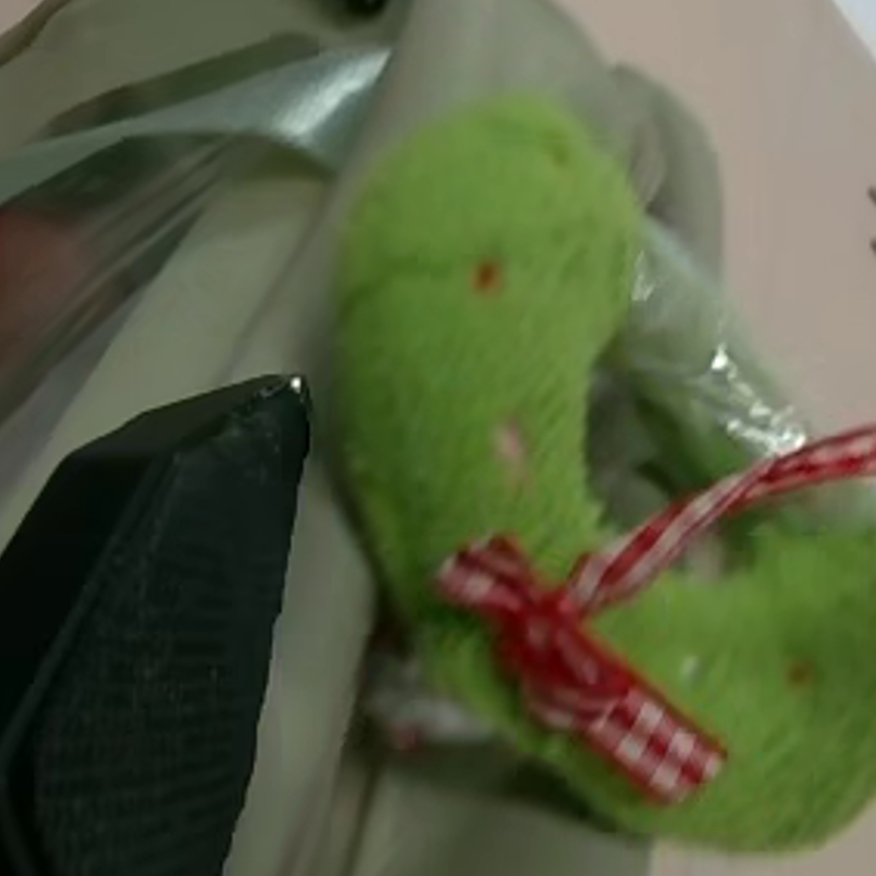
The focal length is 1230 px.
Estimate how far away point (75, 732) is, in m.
0.063
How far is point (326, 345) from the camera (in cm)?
12.1
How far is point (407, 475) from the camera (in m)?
0.112
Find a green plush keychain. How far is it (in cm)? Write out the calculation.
Location: (728, 707)
Opposite edges: (355, 209), (841, 826)
Size in the image = √((841 − 355)² + (826 − 209)²) = 785 px
True size ≈ 7.5 cm
Distance = focal length × true size ÷ size in the image = 1230 × 7.5 ÷ 785 = 11.8 cm
